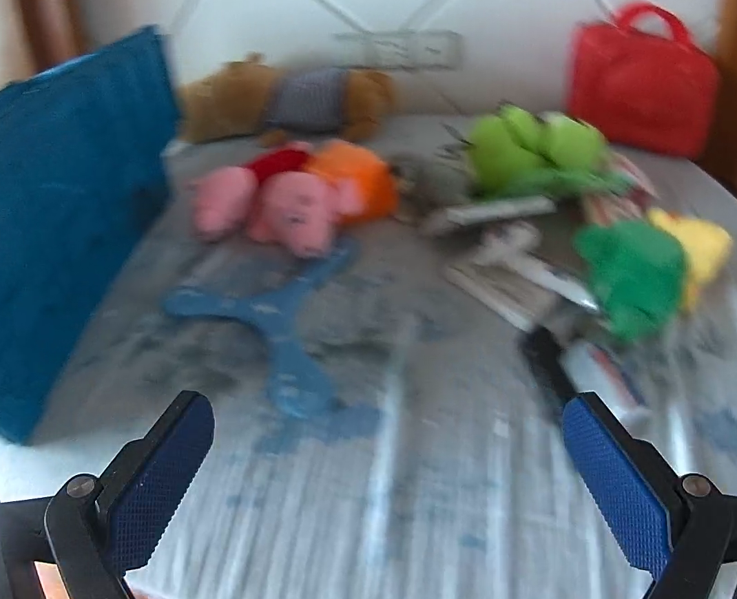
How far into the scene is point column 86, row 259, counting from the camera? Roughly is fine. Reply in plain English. I'd say 425 millimetres.
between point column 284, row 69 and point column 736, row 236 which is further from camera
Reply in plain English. Point column 284, row 69 is further away.
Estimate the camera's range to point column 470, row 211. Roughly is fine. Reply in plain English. Depth: 449 millimetres.
